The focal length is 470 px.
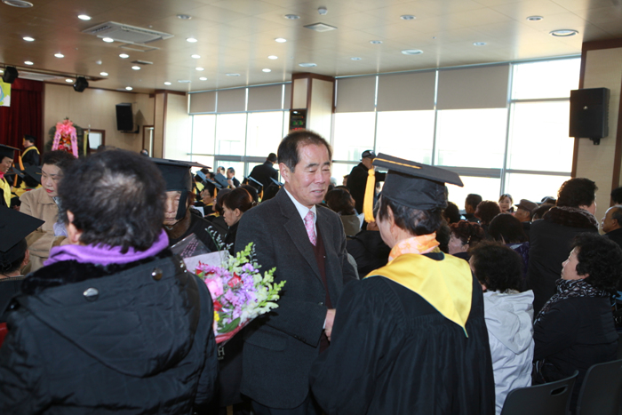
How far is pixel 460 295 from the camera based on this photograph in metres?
1.50

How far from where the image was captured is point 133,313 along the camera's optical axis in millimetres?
1064

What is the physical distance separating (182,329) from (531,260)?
10.7 ft

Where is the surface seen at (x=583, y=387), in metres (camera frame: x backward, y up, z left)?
(-2.34, -0.89, -1.35)

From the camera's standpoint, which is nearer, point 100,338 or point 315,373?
point 100,338

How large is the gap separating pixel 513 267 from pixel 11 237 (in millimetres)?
2436

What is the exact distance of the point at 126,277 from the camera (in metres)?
1.07

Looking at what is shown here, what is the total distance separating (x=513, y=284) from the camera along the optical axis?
2422mm

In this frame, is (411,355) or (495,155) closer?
(411,355)

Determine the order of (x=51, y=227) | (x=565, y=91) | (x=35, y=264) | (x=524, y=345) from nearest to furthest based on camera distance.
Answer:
(x=524, y=345), (x=35, y=264), (x=51, y=227), (x=565, y=91)

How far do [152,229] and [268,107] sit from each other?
517 inches

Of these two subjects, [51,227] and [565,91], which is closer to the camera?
[51,227]

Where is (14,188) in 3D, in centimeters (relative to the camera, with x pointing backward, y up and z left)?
(-769, 30, 480)

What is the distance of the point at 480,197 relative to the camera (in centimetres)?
607

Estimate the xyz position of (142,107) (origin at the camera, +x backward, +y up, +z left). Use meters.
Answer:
(-17.78, 3.73, 6.31)

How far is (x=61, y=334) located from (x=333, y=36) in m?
7.77

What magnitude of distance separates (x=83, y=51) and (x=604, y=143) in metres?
10.6

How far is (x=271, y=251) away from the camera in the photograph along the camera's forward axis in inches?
77.2

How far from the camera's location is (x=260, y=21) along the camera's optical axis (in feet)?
24.4

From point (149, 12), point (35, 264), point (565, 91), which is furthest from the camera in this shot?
point (565, 91)

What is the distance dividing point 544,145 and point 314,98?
17.7 ft

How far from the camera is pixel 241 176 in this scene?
1517 cm

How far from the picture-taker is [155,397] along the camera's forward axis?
1.14m
